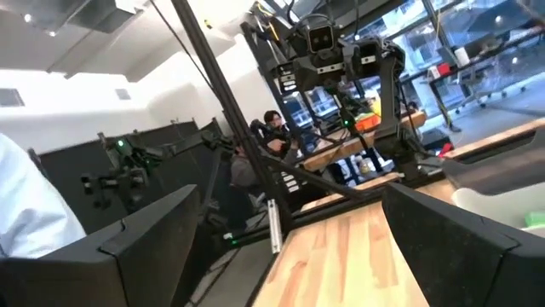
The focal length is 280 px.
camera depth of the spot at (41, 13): 2.1 metres
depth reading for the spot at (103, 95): 4.1 metres
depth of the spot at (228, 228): 0.9 metres
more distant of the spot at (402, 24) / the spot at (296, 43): the spot at (402, 24)
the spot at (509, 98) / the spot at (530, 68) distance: 0.4 metres
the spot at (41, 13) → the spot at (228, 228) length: 2.4 metres
